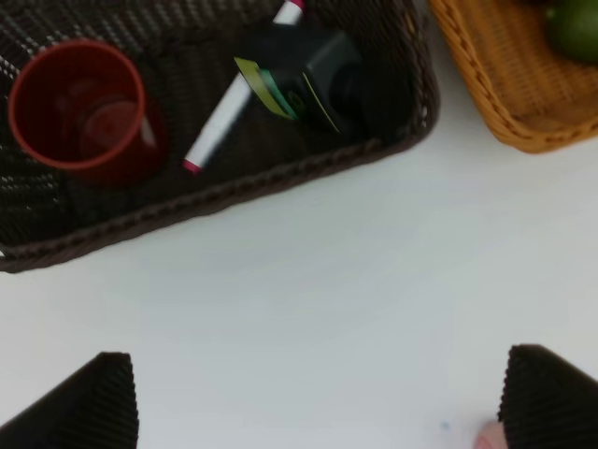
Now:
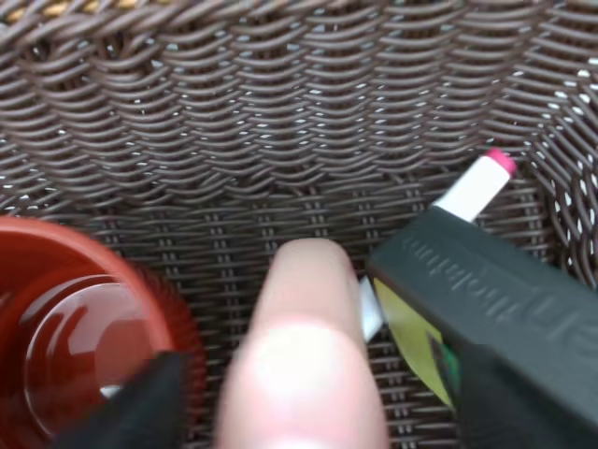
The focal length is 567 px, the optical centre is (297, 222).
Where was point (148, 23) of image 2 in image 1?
out of view
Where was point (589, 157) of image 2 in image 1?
out of view
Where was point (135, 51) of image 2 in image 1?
out of view
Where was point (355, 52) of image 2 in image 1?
out of view
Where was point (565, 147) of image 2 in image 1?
out of view
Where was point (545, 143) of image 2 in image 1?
out of view
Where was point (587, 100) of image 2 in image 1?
out of view
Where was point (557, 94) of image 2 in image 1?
out of view
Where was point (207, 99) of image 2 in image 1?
out of view
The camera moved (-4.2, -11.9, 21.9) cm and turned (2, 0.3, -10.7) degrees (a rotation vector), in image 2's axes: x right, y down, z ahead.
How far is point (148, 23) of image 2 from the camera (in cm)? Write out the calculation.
Match in image 1: out of view, so can't triangulate
Depth ≈ 15.9 cm
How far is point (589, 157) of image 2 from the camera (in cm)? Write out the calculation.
Match in image 1: out of view, so can't triangulate
Depth ≈ 21.6 cm
